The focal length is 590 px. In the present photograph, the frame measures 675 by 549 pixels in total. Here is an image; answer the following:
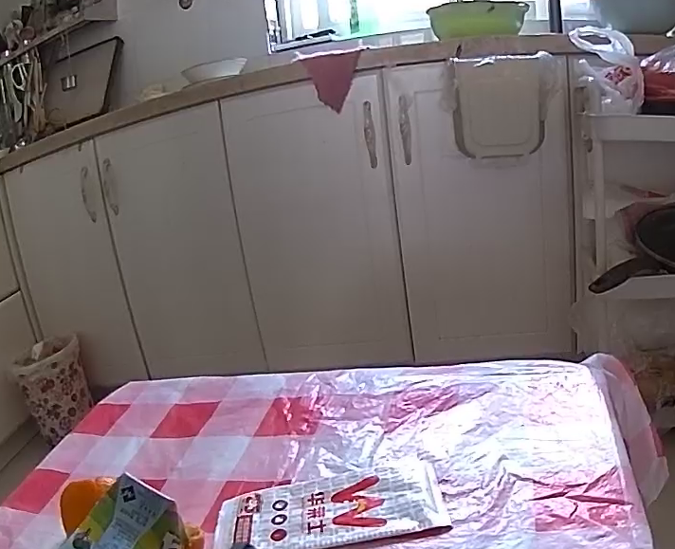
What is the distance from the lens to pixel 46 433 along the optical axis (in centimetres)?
144.2

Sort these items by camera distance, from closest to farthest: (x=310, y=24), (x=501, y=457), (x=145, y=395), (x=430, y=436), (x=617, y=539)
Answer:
(x=617, y=539) → (x=501, y=457) → (x=430, y=436) → (x=145, y=395) → (x=310, y=24)

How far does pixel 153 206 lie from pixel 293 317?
44.7 centimetres

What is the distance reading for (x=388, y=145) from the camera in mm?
1198

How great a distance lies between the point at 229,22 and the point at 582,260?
1.321m

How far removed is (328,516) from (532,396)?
191mm

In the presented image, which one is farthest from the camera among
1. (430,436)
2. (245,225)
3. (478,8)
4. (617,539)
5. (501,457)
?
(245,225)

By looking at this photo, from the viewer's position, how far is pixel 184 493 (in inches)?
15.81

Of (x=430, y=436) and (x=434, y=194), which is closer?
(x=430, y=436)

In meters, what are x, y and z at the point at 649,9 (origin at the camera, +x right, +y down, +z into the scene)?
(0.585, -0.581, 0.995)

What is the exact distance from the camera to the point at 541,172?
1123mm

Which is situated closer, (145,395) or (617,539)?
(617,539)

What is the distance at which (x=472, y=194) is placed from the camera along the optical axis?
1178 mm

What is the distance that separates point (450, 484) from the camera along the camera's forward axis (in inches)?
13.83

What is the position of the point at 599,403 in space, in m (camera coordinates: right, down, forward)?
(0.195, 0.094, 0.399)

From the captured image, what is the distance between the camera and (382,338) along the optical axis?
1.325m

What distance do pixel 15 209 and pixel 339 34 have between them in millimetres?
1073

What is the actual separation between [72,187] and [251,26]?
73.5 centimetres

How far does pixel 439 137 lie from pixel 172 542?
1.010 m

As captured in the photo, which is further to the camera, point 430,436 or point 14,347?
point 14,347

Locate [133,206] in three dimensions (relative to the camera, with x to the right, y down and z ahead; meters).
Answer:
(-0.516, -0.184, 1.399)

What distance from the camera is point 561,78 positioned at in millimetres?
1010

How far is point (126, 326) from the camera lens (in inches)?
59.23
